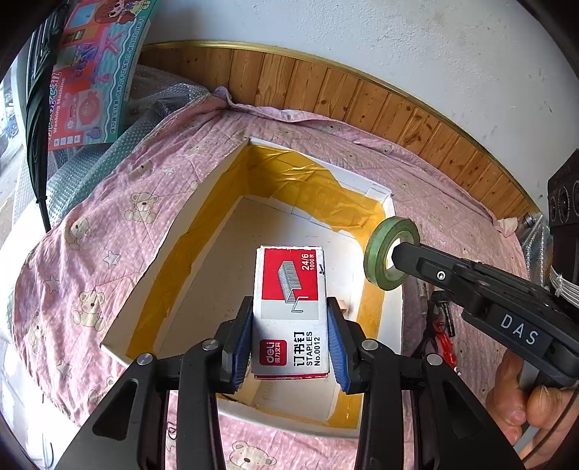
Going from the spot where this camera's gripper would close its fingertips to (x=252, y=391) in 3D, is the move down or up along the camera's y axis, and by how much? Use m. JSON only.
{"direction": "down", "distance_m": 0.119}

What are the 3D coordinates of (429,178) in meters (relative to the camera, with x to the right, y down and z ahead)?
(0.472, -0.227, 0.619)

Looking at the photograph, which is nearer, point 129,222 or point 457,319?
point 129,222

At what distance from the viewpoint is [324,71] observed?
469 millimetres

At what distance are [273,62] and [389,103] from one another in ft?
1.148

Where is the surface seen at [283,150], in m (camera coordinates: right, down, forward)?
(-0.008, -0.132, 0.290)

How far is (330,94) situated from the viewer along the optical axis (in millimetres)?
522

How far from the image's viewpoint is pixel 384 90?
1.544 feet

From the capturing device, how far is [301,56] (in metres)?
0.442

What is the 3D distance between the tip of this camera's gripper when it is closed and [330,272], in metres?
0.212

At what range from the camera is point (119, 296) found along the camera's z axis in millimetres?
231

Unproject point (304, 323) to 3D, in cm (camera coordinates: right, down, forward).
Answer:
(0.7, 3.8, 10.4)

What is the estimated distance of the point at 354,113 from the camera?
551mm

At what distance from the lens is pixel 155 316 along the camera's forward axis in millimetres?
189

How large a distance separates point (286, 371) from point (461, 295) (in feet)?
0.301

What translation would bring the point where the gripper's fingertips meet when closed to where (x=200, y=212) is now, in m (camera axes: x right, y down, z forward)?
(-0.101, -0.072, 0.107)

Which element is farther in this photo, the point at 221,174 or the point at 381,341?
the point at 221,174

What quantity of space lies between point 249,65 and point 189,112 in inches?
9.14

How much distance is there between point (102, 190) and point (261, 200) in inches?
12.59

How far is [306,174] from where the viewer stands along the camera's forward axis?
311 millimetres

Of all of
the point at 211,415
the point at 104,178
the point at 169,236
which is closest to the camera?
the point at 211,415

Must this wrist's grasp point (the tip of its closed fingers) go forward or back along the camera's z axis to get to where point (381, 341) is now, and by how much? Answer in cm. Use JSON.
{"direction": "forward", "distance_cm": 5.3}

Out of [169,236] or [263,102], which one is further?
[263,102]

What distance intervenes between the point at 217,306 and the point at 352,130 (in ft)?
1.962

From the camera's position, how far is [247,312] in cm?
10.2

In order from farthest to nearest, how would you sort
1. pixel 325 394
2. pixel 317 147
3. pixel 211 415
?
1. pixel 317 147
2. pixel 325 394
3. pixel 211 415

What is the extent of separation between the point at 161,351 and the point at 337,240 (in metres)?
0.314
